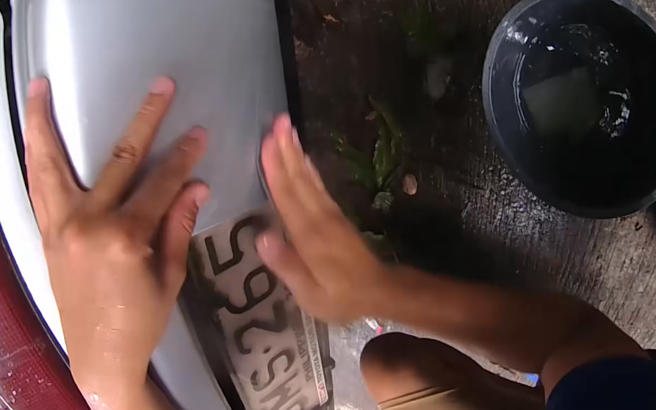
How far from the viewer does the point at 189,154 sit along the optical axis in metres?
0.20

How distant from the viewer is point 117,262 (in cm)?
14.2

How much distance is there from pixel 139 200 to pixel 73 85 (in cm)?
11.5

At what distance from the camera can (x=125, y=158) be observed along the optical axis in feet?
0.53

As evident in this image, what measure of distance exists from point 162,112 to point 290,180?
0.404ft

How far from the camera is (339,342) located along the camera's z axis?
113.8 centimetres

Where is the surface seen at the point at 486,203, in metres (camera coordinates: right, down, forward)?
(0.320, -0.006, 0.634)

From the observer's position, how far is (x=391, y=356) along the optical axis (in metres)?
0.59

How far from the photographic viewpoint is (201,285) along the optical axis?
0.30 meters

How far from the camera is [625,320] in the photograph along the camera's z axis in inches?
18.08

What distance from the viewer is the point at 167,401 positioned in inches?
8.57

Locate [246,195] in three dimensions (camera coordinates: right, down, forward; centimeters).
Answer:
(-6.5, -0.8, 26.6)

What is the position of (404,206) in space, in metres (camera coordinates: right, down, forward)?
(0.176, 0.003, 0.772)

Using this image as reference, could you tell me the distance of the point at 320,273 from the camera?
0.856 feet

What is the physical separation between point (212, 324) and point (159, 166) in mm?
199
